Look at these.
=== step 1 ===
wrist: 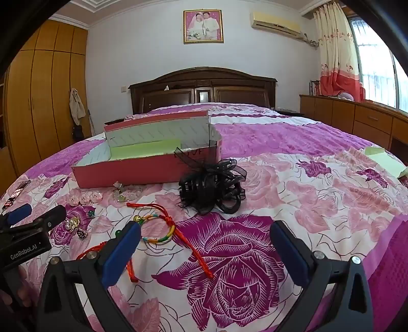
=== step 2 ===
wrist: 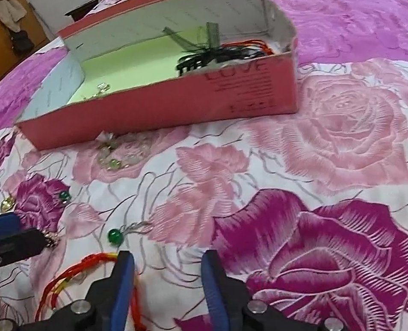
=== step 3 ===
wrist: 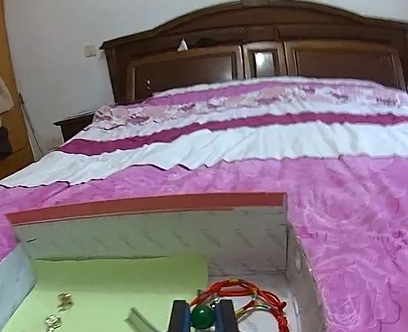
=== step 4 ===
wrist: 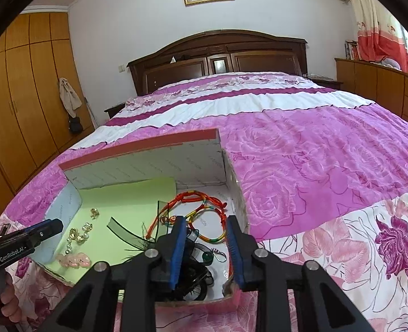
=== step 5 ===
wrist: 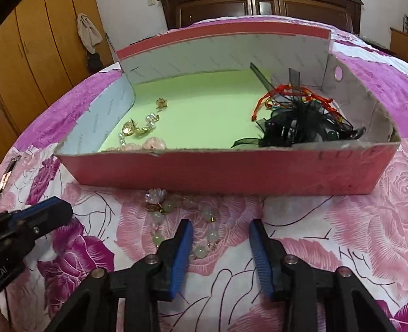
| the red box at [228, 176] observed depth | 10.0 cm. |
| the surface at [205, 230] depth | 10.5 cm. |
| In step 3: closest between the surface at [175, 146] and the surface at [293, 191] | The surface at [293, 191]. |
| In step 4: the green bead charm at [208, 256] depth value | 12.0 cm. |
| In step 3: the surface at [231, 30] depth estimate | 179.8 cm. |
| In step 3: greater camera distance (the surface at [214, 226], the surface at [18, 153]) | The surface at [18, 153]. |
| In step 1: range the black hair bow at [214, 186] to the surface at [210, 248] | 6.9 cm. |
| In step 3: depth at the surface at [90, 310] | 23.9 cm. |
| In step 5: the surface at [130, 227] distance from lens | 11.5 cm. |
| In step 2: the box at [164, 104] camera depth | 18.8 cm. |
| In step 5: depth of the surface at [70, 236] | 11.6 cm. |
